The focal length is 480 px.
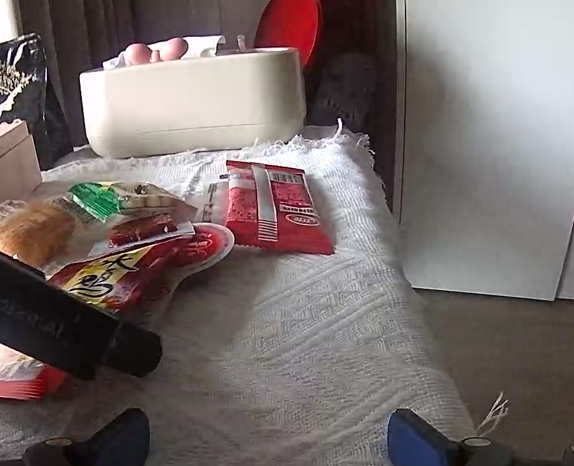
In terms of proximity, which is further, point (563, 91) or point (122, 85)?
point (563, 91)

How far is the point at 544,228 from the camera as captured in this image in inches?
41.51

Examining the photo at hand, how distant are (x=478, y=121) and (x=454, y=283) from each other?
1.373 feet

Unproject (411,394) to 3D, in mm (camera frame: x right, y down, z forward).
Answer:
(48, 61, 173)

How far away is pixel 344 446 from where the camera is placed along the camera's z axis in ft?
0.493

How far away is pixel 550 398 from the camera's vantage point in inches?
33.74

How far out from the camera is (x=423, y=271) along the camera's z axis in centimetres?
118.6

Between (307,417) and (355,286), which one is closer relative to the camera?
(307,417)

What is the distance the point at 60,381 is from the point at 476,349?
100.9 centimetres

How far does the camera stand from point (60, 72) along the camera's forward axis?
66.2 cm

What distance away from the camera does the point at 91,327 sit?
0.146 meters

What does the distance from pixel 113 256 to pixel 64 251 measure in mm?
69

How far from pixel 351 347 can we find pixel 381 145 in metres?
1.004

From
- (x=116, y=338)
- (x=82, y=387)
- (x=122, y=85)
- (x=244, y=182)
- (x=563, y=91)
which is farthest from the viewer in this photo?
(x=563, y=91)

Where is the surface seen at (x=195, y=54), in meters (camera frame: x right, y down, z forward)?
(-0.095, -0.195, 0.490)

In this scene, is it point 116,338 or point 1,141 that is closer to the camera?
point 116,338

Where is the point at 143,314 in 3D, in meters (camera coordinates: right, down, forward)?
(-0.064, 0.036, 0.209)

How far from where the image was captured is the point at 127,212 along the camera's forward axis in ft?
0.970

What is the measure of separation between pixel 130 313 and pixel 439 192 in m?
0.994

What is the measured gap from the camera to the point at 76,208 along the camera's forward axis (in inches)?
11.94

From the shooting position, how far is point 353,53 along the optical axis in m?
1.147

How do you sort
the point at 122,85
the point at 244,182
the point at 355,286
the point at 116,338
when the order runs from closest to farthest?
the point at 116,338
the point at 355,286
the point at 244,182
the point at 122,85

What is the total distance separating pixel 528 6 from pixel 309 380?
3.295 ft
